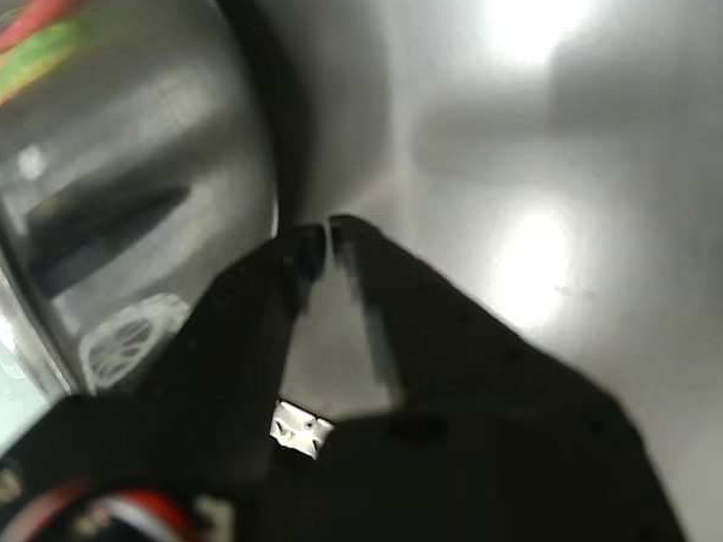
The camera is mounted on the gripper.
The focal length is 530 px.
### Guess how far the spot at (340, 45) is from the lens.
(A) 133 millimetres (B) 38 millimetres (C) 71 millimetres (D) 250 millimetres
(A) 133 millimetres

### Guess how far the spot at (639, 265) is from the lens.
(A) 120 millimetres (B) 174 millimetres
(A) 120 millimetres

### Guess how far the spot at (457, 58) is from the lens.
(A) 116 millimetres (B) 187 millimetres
(A) 116 millimetres

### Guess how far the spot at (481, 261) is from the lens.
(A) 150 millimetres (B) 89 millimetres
(A) 150 millimetres

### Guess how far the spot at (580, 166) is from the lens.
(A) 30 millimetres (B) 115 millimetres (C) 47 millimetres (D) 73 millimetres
(B) 115 millimetres

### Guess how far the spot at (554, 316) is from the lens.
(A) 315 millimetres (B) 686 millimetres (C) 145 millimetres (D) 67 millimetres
(C) 145 millimetres

